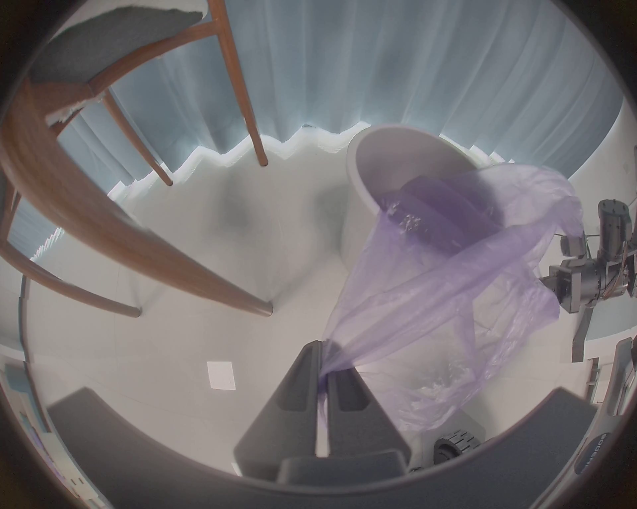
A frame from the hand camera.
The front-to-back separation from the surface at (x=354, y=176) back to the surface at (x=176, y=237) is 23 centimetres.
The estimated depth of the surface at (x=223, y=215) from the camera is 44 centimetres.
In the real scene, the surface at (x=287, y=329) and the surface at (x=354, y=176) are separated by 32 centimetres, point to point.
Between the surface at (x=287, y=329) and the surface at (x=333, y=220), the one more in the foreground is the surface at (x=287, y=329).
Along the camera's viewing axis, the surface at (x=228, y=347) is 33 centimetres out.
